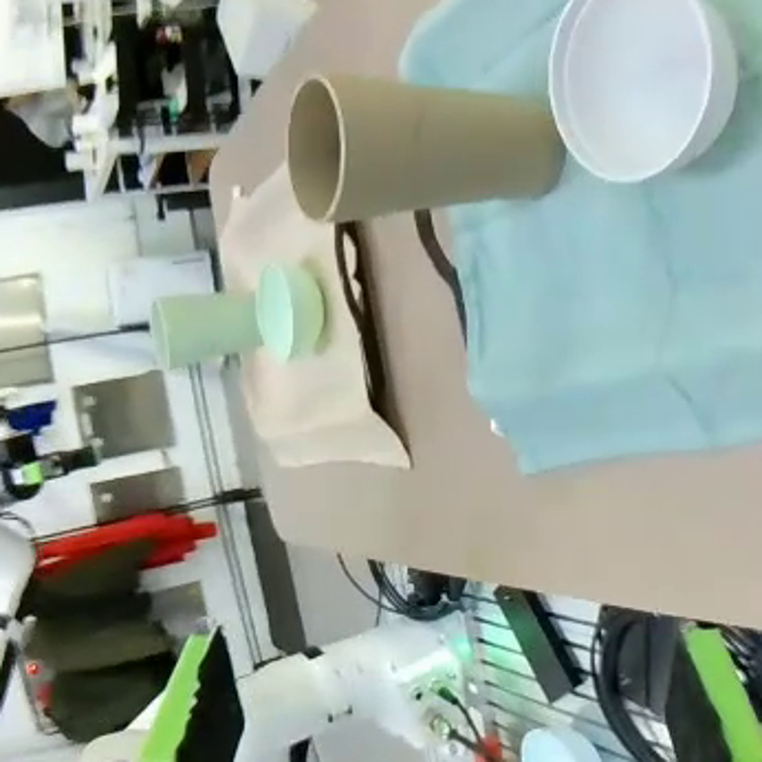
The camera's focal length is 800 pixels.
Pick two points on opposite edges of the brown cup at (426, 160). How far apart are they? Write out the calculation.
Actual size ≈ 7.1 cm
Edges: (426, 86), (426, 208)
Apparent size = 208 - 86 = 122 px
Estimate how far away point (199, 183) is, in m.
3.54
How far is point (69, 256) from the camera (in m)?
4.09
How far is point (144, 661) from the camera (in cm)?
388.4
